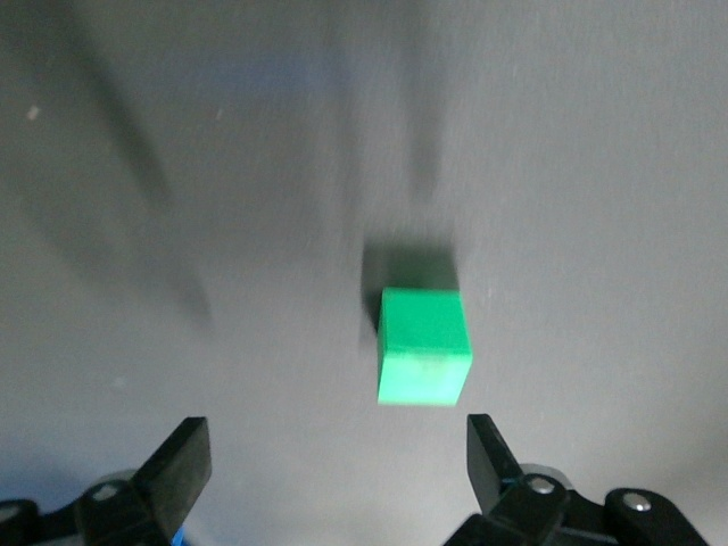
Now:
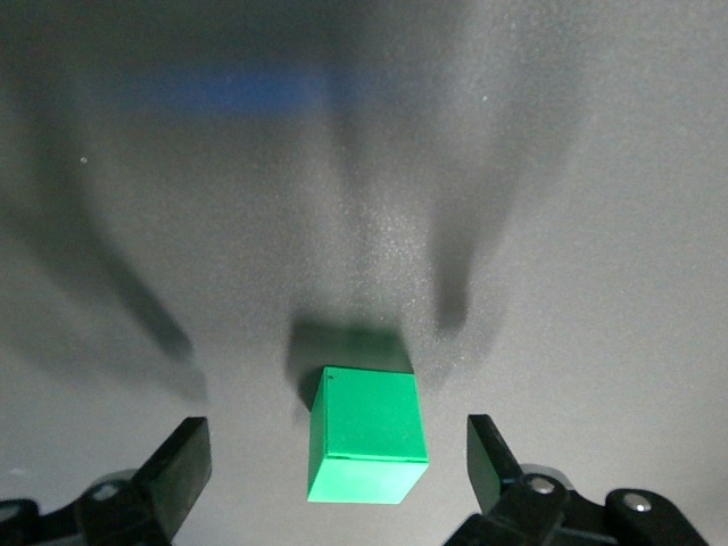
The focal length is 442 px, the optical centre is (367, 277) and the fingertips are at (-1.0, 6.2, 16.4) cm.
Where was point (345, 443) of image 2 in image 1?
[402, 350]
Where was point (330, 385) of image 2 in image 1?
[388, 305]
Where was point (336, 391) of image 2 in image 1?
[393, 311]
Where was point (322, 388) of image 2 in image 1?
[383, 303]
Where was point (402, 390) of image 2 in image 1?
[448, 308]
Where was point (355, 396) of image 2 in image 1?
[409, 314]
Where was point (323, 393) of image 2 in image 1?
[383, 312]
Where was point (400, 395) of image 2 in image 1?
[447, 308]
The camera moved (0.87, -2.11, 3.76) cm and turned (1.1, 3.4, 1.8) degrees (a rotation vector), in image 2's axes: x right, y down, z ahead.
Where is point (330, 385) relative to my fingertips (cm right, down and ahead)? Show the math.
Match in image 1: (388, 305)
Lens distortion: small
Without the rotation = (388, 305) rotated by (-1.1, -3.4, -1.8) degrees = (363, 313)
Disparity in y = 313 - 385 = -72 px
Pixels from centre = 313 - 277 = 36 px
Depth = (focal length * move down - pixels from centre * move ahead) / disparity = (442 * (-2.11) - 36 * 3.76) / (-72) = (-932.62 - 135.36) / (-72) = -1067.98 / (-72) = 14.8 cm
Right of the camera = (x - centre x) * depth / focal length = (330 - 367) * 14.8 / 442 = -1.2 cm
Down from the camera = (y - centre y) * depth / focal length = (385 - 277) * 14.8 / 442 = 3.6 cm
Offset = (right, down, depth) - fingertips = (-1.2, 3.6, 14.8) - (-1.0, 6.2, 16.4) = (-0.2, -2.6, -1.6) cm
Between the fingers? no
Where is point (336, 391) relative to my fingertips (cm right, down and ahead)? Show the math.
Match in image 1: (393, 311)
Lens distortion: small
Without the rotation = (393, 311) rotated by (-1.1, -3.4, -1.8) degrees = (368, 319)
Disparity in y = 319 - 391 = -72 px
Pixels from centre = 319 - 277 = 42 px
Depth = (focal length * move down - pixels from centre * move ahead) / disparity = (442 * (-2.11) - 42 * 3.76) / (-72) = (-932.62 - 157.92) / (-72) = -1090.54 / (-72) = 15.1 cm
Right of the camera = (x - centre x) * depth / focal length = (336 - 367) * 15.1 / 442 = -1.1 cm
Down from the camera = (y - centre y) * depth / focal length = (391 - 277) * 15.1 / 442 = 3.9 cm
Offset = (right, down, depth) - fingertips = (-1.1, 3.9, 15.1) - (-1.0, 6.2, 16.4) = (-0.1, -2.3, -1.3) cm
Between the fingers? no
